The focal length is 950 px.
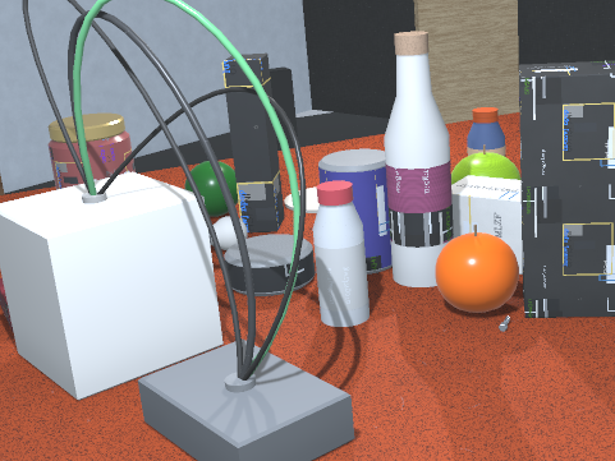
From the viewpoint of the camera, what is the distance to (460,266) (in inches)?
30.76

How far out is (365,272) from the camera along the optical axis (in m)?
0.81

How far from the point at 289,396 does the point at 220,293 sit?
299 mm

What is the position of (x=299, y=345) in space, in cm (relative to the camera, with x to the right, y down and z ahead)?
(-0.6, 9.5, 78.5)

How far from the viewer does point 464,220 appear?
902 millimetres

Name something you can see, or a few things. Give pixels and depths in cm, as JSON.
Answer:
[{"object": "bottle", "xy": [417, 167], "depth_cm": 84.2}, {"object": "box", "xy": [253, 147], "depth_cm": 104.5}]

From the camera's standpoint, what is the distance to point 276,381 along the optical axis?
65.0 cm

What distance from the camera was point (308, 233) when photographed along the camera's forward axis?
1.06 meters

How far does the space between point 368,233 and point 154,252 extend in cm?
24.2

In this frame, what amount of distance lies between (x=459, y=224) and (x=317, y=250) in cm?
17.6

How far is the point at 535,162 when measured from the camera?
746 millimetres

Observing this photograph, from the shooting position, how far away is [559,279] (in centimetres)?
77.4

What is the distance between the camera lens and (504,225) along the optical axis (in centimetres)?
87.9

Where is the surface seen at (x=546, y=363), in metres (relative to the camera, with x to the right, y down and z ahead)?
(0.183, 0.102, 0.711)
